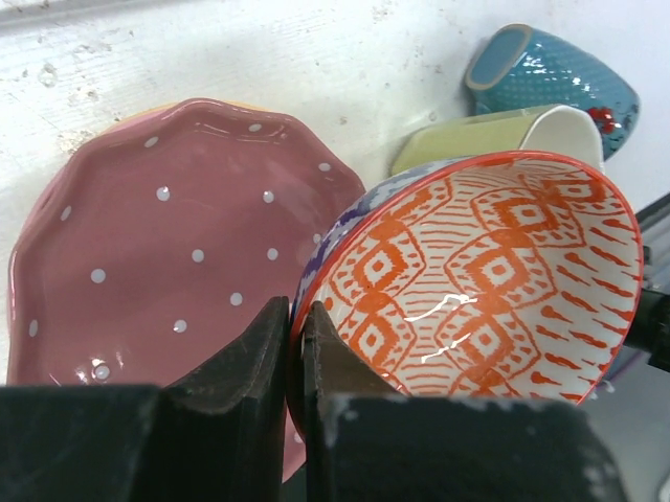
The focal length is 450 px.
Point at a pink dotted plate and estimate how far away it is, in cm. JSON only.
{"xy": [188, 208], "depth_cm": 21.5}
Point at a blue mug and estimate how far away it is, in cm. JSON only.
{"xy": [528, 72], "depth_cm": 29.5}
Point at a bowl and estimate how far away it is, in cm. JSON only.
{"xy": [472, 281], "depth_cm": 17.9}
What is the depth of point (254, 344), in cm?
10.1
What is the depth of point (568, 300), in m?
0.16
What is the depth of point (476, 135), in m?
0.26
